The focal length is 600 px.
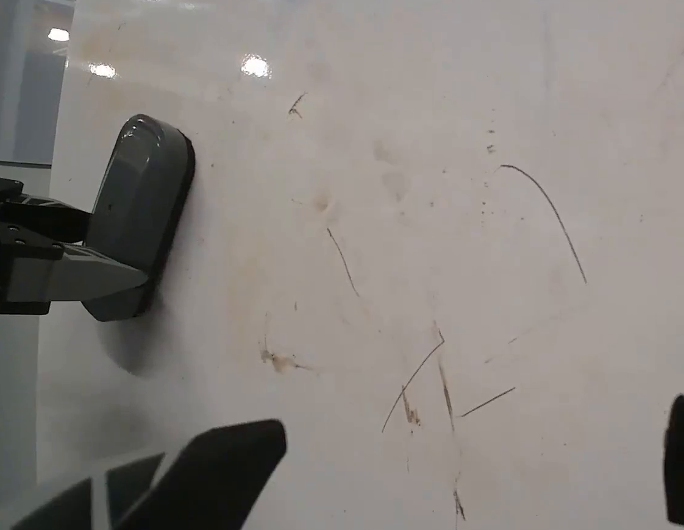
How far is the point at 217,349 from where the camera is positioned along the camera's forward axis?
34.8 cm

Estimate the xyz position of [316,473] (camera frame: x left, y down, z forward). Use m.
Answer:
(0.015, 0.103, 0.297)

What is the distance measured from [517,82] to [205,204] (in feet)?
0.654

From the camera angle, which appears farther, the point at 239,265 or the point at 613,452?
the point at 239,265

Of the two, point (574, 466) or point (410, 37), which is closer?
point (574, 466)

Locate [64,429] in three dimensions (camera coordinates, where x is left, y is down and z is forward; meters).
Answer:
(0.214, 0.124, 0.469)

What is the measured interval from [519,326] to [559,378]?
2.6 centimetres

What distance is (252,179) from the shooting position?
13.08 inches

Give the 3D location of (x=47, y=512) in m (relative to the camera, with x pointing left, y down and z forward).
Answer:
(0.040, 0.032, 0.080)

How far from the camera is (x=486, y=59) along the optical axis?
0.784 ft

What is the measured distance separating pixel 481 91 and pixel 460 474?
162mm

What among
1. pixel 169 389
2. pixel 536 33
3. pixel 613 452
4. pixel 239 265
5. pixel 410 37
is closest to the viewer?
pixel 613 452

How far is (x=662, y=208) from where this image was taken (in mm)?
190

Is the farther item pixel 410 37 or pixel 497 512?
pixel 410 37

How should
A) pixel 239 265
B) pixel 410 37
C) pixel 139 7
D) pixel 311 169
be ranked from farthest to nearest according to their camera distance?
pixel 139 7 → pixel 239 265 → pixel 311 169 → pixel 410 37

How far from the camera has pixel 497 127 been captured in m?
0.235

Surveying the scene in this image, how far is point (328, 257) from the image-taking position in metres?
0.295

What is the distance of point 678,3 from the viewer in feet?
0.613

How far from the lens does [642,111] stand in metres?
0.195

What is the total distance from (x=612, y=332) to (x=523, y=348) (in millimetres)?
37

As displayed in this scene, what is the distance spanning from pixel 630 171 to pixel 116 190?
0.299 m

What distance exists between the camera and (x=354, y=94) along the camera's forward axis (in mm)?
286

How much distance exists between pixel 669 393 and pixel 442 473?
105 mm
